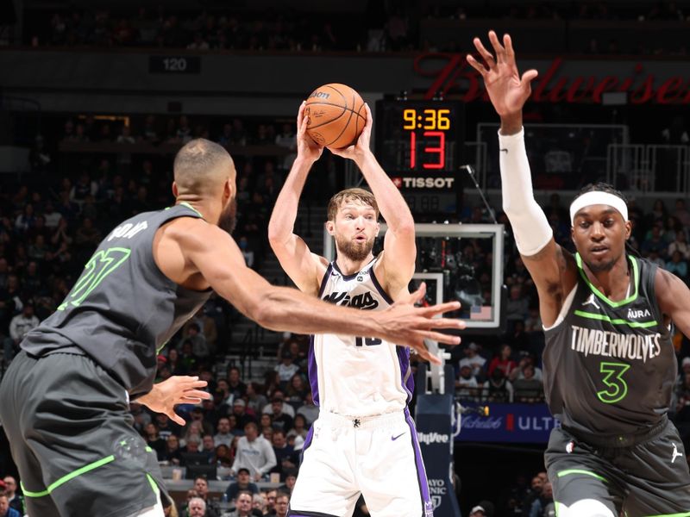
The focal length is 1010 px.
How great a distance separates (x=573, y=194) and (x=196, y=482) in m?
12.3

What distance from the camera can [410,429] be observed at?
6.07 meters

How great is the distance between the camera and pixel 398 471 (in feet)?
19.2

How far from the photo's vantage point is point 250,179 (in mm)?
22875

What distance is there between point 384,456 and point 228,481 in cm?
853

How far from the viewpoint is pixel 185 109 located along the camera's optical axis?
25766mm

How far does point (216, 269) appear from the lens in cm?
400

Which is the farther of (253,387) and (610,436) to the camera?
(253,387)

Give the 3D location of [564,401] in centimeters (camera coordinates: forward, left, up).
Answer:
(528, -115, -75)

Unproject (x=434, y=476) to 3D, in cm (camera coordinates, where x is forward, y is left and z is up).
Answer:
(1140, -101, -247)

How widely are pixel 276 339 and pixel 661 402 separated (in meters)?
14.9

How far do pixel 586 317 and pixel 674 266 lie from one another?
559 inches

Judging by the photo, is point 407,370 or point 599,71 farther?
point 599,71

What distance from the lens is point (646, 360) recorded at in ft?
16.8

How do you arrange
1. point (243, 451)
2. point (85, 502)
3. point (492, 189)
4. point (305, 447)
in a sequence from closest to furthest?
point (85, 502), point (305, 447), point (243, 451), point (492, 189)

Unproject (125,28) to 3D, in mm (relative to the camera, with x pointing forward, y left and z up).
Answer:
(25438, 5530, 5791)

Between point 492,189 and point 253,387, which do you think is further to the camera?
point 492,189

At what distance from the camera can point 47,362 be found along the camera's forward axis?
4059 millimetres

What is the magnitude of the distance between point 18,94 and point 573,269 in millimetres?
22872

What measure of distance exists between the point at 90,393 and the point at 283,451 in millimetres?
10802

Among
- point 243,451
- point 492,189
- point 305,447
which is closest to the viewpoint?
point 305,447

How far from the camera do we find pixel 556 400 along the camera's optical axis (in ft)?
17.5

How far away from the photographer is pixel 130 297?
412 cm
